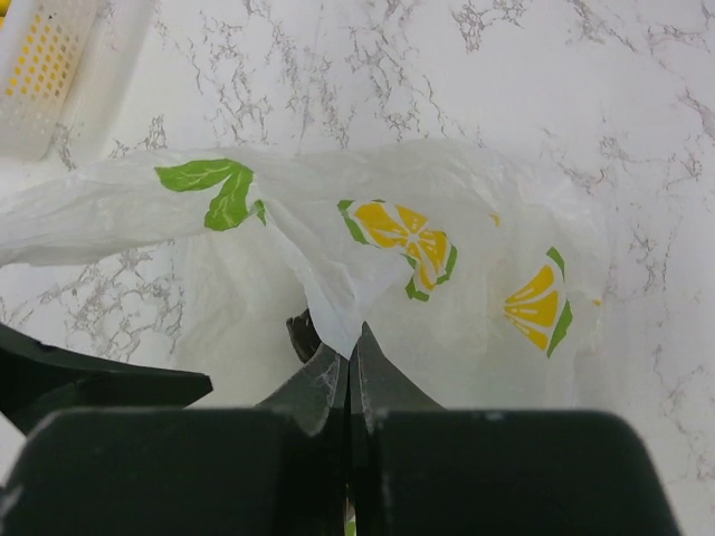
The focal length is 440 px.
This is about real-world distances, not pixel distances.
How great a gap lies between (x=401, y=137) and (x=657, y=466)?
335 mm

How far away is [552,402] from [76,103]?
533 mm

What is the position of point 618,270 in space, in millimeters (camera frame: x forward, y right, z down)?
(355, 215, 1)

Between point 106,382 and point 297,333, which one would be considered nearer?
point 106,382

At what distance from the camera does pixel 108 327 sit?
1.328ft

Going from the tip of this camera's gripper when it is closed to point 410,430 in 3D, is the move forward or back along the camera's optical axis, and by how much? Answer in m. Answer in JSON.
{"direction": "back", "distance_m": 0.116}

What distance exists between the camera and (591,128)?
0.379 metres

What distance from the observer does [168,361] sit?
0.391m

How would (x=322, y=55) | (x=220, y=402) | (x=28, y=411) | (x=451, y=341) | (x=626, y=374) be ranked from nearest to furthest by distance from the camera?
(x=28, y=411) < (x=451, y=341) < (x=626, y=374) < (x=220, y=402) < (x=322, y=55)

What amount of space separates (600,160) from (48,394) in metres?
0.417

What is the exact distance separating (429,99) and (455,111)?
26 mm

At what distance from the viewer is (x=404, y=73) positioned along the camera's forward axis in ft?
1.350

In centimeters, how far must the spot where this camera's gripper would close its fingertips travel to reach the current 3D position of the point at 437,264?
18.7

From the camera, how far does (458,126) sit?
0.395m

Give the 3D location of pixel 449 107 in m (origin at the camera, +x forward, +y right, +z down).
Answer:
(0.399, 0.086, -0.148)

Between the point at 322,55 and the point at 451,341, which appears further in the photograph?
the point at 322,55

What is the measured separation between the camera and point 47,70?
40.9cm

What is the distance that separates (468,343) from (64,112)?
466 mm

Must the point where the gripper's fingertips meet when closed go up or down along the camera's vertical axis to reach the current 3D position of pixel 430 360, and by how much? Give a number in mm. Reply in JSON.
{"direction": "down", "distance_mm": 43}

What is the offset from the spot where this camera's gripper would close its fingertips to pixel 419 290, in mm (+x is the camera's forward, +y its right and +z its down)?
(164, 48, -5)

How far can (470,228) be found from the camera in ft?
1.157

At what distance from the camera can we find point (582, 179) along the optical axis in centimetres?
37.2

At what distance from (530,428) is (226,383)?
37.9 centimetres

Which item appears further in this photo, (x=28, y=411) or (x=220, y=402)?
(x=220, y=402)

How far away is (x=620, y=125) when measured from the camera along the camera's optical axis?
0.376m

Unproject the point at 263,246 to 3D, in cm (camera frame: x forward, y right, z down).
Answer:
(39.3, -8.3, -2.1)

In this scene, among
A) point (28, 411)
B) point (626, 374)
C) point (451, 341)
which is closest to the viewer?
point (28, 411)
